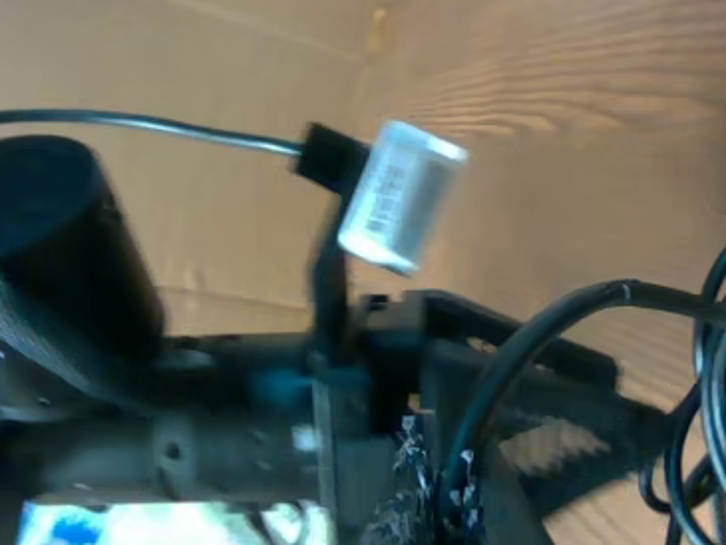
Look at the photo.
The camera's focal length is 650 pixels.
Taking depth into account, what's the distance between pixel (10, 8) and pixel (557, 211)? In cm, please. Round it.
70 cm
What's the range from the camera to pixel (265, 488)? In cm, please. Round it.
20 cm
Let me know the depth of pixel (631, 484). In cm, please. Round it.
37 cm
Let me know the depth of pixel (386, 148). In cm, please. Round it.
19 cm
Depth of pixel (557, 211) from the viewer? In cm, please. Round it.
48 cm
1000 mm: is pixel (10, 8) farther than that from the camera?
no
